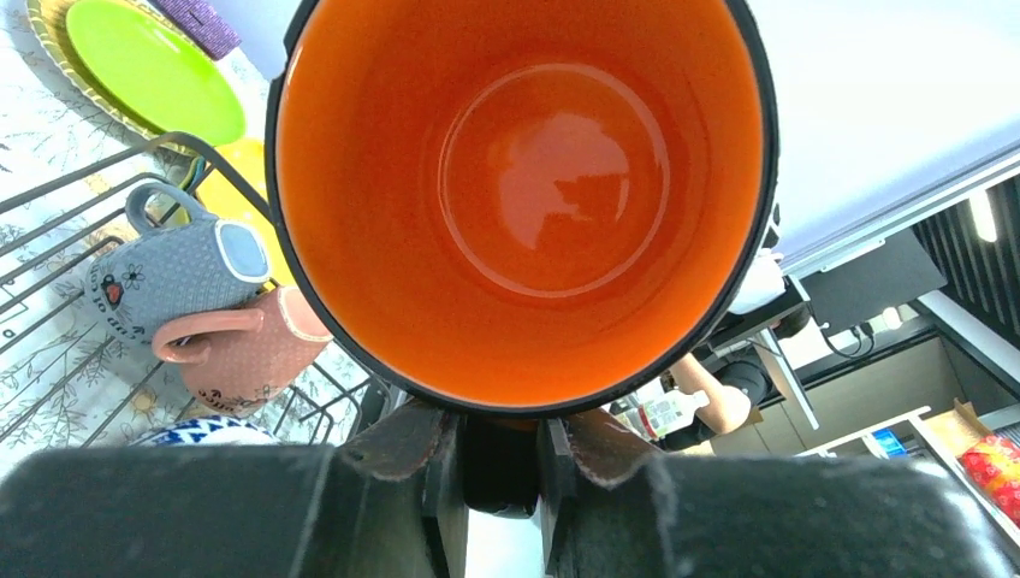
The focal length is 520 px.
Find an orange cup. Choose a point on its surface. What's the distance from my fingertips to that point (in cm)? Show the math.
Where the fingertips would meet: pixel (504, 359), depth ≈ 14.9 cm
Orange cup: pixel (522, 151), depth ≈ 14.0 cm
Forward = object depth − fingertip depth = 14.0 − 14.9 = -0.9 cm
Right of the fingertips ≈ 0.5 cm
Down from the fingertips ≈ -5.7 cm
Straight-line distance = √(forward² + right² + down²) = √((-0.9)² + 0.5² + (-5.7)²) = 5.8 cm
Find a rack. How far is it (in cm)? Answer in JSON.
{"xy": [65, 364], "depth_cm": 30.5}
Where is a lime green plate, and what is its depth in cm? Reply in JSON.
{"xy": [158, 72], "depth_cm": 46.3}
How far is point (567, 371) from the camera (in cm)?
10.8
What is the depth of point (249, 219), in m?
0.447
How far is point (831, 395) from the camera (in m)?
4.170
